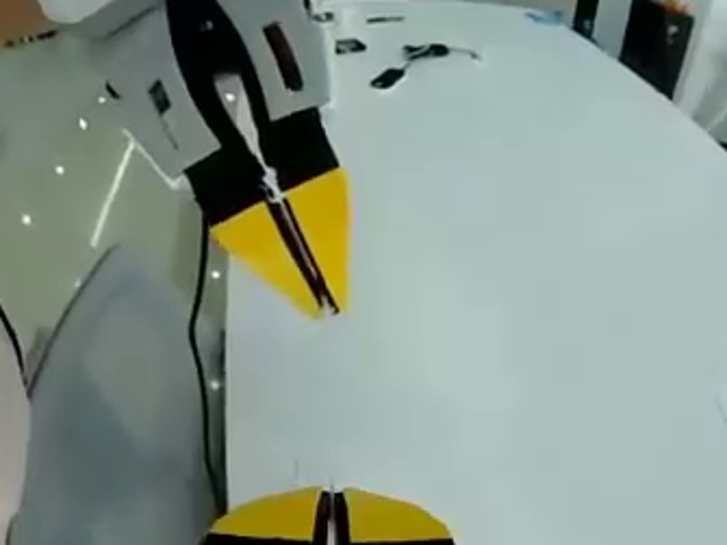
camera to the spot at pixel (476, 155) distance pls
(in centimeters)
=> about 74.6 centimeters
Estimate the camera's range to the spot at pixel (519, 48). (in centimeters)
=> about 118.3 centimeters
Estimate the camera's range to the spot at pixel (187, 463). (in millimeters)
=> about 376 millimeters
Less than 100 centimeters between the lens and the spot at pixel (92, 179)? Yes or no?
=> no
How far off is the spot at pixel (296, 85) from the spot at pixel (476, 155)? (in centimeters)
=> about 65.5 centimeters
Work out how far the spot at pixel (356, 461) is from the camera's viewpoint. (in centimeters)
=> about 39.3 centimeters
